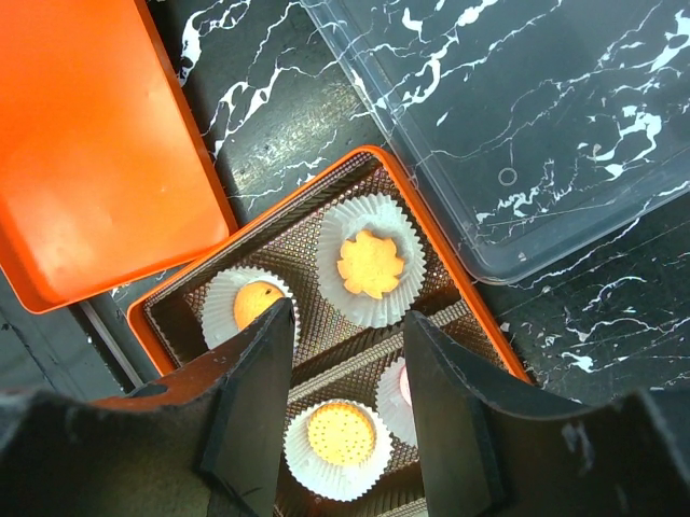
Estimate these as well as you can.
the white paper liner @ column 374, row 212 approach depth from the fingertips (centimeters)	11.1
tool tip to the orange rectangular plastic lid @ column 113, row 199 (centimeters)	26.2
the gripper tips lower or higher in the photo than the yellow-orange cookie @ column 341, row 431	higher
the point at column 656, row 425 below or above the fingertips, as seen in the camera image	below
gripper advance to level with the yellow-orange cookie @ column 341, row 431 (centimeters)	1.9
